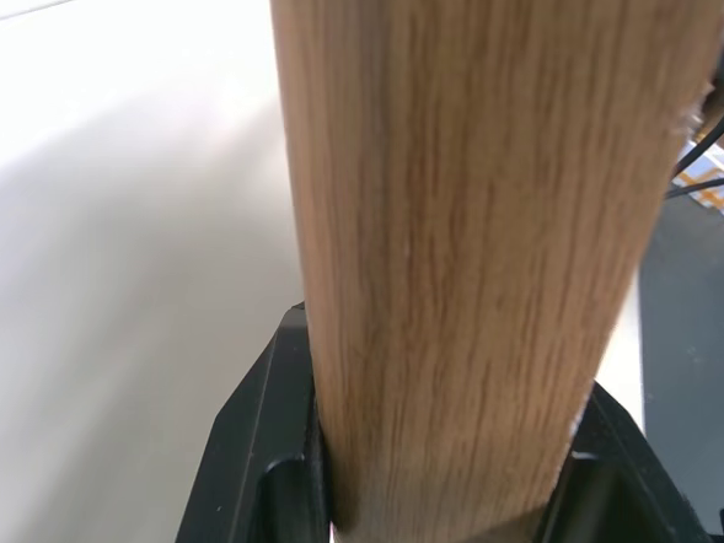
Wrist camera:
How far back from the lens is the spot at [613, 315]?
about 5.4cm
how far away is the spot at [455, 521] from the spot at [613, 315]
about 3.4cm
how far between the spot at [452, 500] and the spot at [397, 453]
about 1.1cm
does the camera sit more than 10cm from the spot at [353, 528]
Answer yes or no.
no
